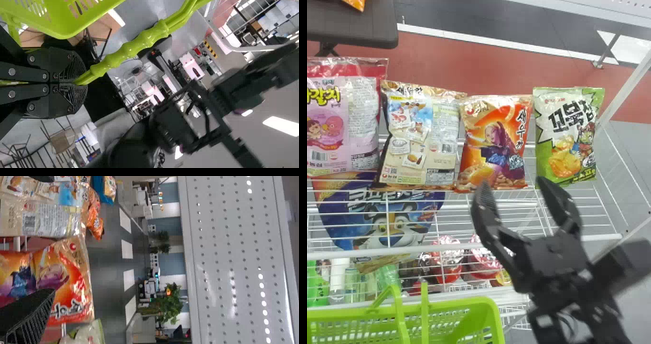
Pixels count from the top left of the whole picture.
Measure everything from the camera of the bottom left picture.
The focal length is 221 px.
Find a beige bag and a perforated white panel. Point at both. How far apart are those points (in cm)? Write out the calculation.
Beige bag: pixel (26, 208), depth ≈ 36.4 cm
Perforated white panel: pixel (233, 235), depth ≈ 40.0 cm
Gap across the image ≈ 36.2 cm
Depth gap = 40.0 - 36.4 = 3.6 cm
Straight-line distance = √(gap across the image² + depth gap²) = √(36.2² + 3.6²) = 36.4 cm
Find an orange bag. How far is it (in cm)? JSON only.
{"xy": [43, 274], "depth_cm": 35.8}
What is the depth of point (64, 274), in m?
0.372
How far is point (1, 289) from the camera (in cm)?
31.7
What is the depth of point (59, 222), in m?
0.392
